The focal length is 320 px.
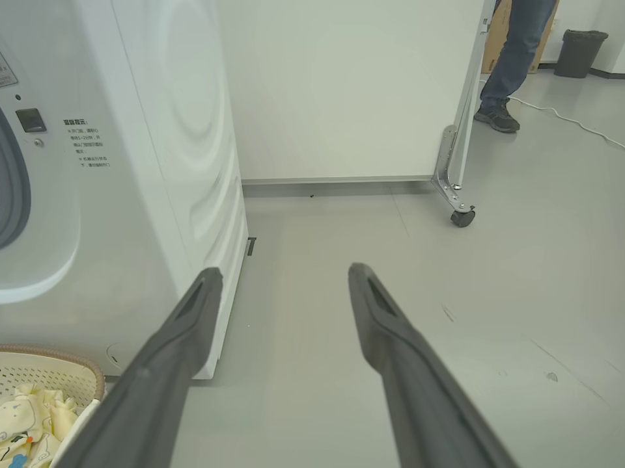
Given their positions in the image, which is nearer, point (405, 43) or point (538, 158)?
point (405, 43)

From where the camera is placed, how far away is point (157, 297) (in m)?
0.404

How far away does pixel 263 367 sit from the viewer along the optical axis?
586mm

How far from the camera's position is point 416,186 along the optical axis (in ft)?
3.706

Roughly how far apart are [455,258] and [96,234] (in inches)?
30.27

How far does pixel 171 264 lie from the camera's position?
37.8 cm

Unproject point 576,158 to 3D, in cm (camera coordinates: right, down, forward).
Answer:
(100.2, -28.6, 128.5)

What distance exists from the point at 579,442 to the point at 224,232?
66.2 centimetres

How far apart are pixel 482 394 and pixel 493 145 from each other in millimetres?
1157

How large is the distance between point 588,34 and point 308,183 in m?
2.595

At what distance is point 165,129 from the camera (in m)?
0.354

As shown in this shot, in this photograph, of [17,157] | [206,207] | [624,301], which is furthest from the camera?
[624,301]

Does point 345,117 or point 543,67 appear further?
point 543,67

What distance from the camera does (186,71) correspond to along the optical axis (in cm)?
41.0

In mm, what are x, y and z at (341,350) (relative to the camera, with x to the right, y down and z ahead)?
(54, 221, 619)

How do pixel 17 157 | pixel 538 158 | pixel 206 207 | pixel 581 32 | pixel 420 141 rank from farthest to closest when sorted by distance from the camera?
pixel 581 32 → pixel 538 158 → pixel 420 141 → pixel 206 207 → pixel 17 157

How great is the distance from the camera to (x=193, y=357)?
8.3cm

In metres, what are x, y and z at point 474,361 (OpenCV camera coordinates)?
(0.291, 0.231, 0.604)

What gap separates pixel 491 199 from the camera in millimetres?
1052

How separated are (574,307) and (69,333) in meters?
0.943

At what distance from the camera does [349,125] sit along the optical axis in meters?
0.931

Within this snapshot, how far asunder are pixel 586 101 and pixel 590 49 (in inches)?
33.43

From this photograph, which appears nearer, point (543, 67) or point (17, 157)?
point (17, 157)
